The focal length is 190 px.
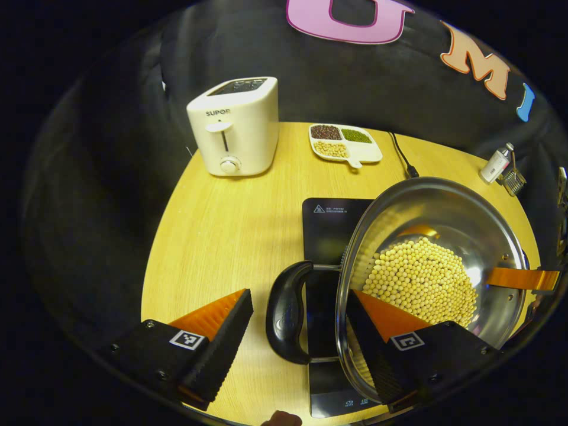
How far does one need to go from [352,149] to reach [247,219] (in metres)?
0.271

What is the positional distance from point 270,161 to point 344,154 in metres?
0.153

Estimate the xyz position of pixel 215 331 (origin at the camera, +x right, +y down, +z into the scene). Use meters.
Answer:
(-0.041, 0.075, 0.082)

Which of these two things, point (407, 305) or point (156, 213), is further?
point (156, 213)

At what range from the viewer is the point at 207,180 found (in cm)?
34.0

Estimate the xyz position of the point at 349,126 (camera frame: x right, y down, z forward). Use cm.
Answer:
(16.4, -25.7, 42.4)

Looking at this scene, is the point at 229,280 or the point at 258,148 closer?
the point at 229,280

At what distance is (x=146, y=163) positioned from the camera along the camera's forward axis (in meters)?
0.375

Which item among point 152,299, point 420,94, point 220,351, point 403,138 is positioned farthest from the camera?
point 403,138

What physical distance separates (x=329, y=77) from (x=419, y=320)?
501 millimetres

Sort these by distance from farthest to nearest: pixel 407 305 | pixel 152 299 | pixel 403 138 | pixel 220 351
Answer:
1. pixel 403 138
2. pixel 152 299
3. pixel 407 305
4. pixel 220 351

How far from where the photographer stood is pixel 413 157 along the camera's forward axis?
0.380 m

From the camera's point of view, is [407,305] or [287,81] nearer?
[407,305]

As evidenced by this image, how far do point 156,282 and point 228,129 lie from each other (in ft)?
0.927

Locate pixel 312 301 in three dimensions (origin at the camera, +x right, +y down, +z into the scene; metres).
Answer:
(0.028, 0.108, 0.181)

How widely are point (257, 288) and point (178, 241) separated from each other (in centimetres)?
15.2

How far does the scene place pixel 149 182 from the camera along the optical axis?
15.80 inches

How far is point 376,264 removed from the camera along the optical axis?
0.583 feet

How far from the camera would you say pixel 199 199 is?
314 mm

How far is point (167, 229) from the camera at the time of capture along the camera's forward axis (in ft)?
0.915

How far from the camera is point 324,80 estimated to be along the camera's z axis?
0.331m

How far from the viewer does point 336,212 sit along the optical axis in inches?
9.35

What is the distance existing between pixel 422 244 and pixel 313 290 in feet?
0.490
